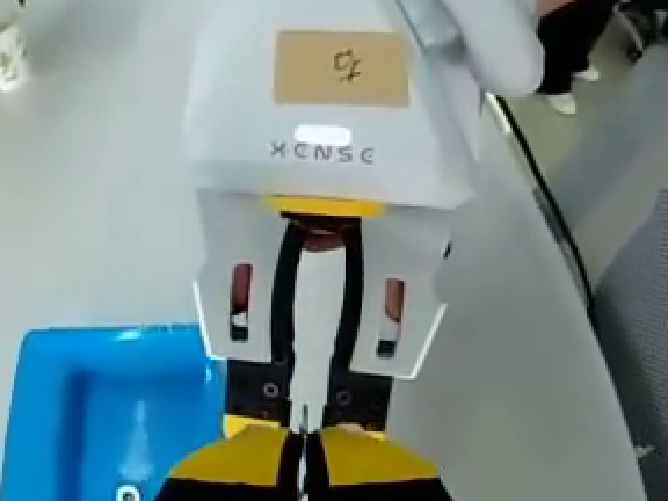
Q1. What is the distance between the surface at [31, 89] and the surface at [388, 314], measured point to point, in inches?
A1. 20.9in

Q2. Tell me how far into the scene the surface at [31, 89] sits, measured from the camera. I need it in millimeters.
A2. 475mm

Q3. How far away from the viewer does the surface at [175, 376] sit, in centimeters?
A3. 28.3cm

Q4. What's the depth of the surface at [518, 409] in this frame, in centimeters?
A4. 27.8cm

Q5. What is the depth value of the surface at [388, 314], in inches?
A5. 6.3in

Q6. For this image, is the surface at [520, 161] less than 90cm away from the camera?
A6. yes

